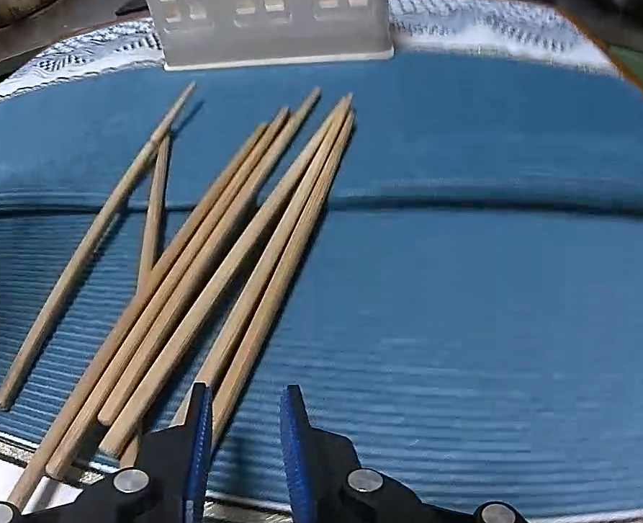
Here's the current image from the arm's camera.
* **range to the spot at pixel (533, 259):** 19 cm
